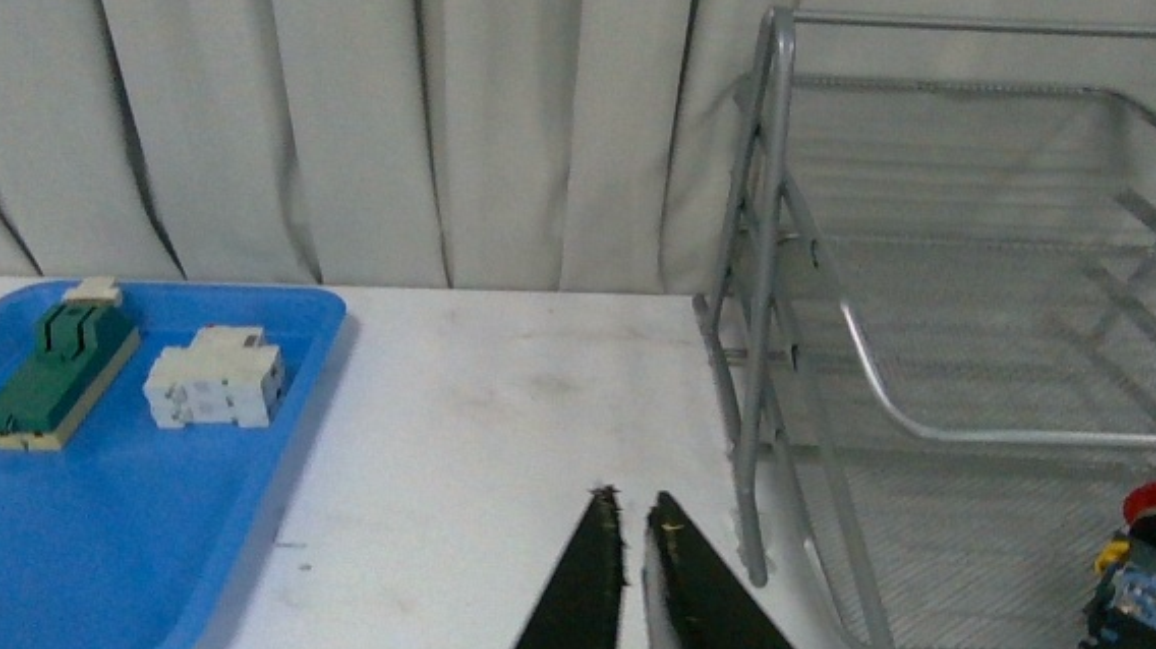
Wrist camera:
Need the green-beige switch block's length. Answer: About 12.8cm.
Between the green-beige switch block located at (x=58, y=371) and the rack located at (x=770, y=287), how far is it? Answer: About 45.4cm.
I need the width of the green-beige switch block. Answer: About 5.5cm.
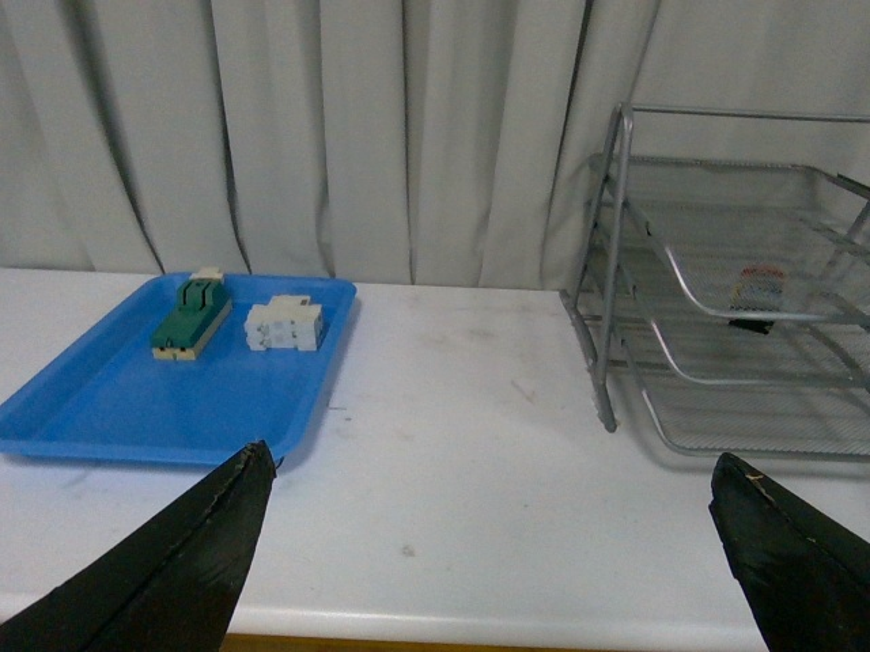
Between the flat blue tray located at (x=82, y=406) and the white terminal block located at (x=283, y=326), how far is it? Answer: About 20.3cm.
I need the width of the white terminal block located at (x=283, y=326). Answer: About 8.3cm.
